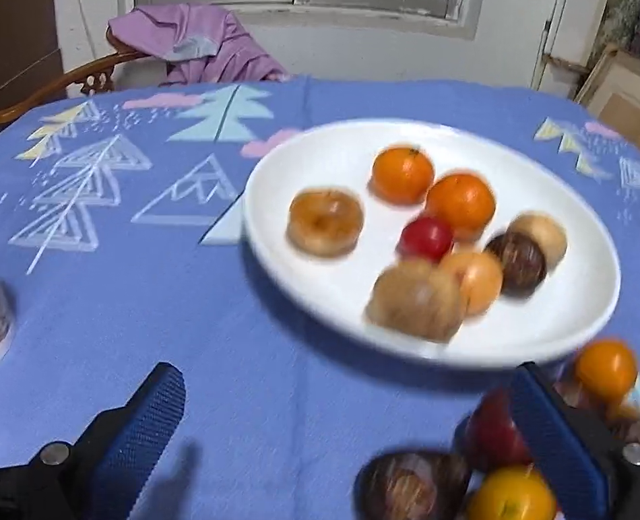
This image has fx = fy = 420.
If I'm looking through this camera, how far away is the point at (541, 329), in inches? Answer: 8.5 inches
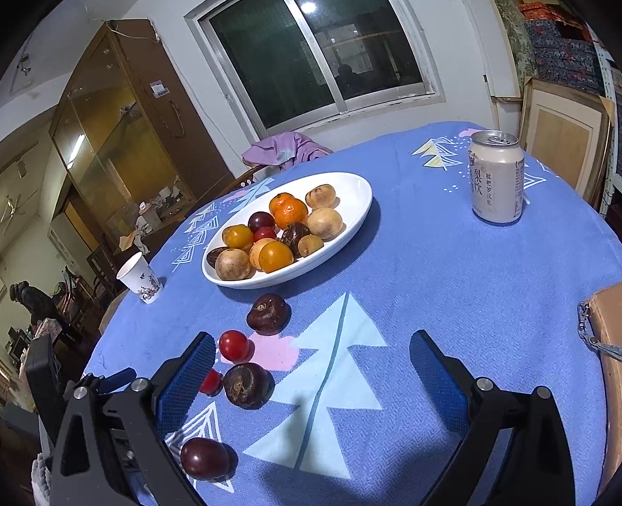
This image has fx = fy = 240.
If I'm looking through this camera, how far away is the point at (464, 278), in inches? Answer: 7.2 inches
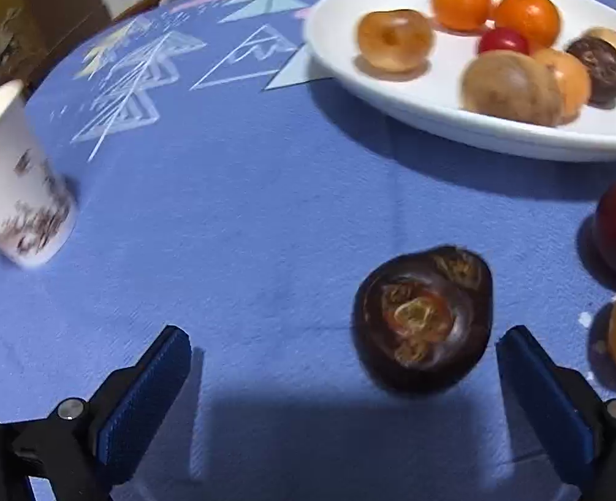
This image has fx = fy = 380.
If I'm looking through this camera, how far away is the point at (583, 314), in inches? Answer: 4.3 inches
